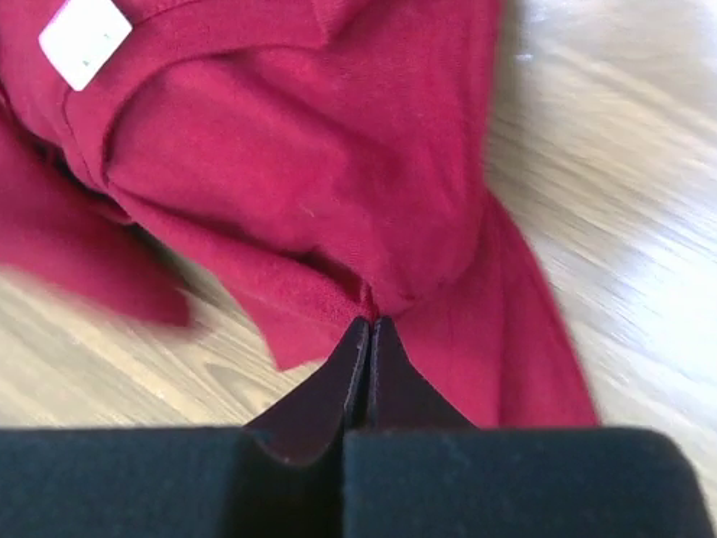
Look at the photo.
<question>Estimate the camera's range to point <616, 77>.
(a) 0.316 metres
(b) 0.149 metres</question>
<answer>(b) 0.149 metres</answer>
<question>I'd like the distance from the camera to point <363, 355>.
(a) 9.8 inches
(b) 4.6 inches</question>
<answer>(b) 4.6 inches</answer>
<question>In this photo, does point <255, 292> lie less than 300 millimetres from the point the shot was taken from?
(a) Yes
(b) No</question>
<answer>(a) Yes</answer>
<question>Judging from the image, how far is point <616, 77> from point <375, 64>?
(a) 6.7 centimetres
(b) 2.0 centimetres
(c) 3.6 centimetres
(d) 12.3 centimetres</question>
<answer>(a) 6.7 centimetres</answer>
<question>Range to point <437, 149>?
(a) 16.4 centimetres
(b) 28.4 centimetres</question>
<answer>(a) 16.4 centimetres</answer>
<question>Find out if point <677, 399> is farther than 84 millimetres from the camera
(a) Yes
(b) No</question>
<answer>(a) Yes</answer>
